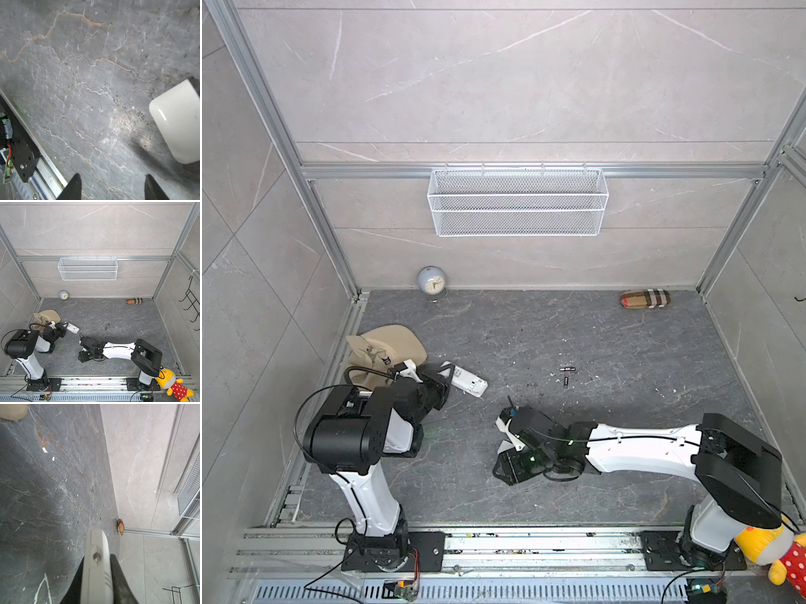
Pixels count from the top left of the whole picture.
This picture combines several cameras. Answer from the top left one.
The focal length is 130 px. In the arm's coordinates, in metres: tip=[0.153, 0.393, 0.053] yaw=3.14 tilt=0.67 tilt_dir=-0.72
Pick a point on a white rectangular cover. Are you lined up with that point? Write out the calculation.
White rectangular cover: pixel (188, 122)
Going straight down, the gripper lands at: (133, 157)
Error right in the picture ≈ 0.048 m
Error up in the picture ≈ 0.039 m
Picture right, in the arm's axes = (cos(yaw), sin(yaw)) = (cos(3.14), sin(3.14)) = (-1.000, 0.002)
Picture up, in the arm's axes = (-sin(yaw), cos(yaw)) = (-0.002, -1.000)
Move = error right · picture right + error up · picture up = 0.048 · (-1.000, 0.002) + 0.039 · (-0.002, -1.000) = (-0.048, -0.039) m
New position = tip + move = (0.153, 0.393) + (-0.048, -0.039) = (0.105, 0.354) m
Length of the move = √((-0.048)² + (-0.039)²) = 0.062 m
Lined up (within 0.02 m)? 0.062 ≥ 0.02, so no
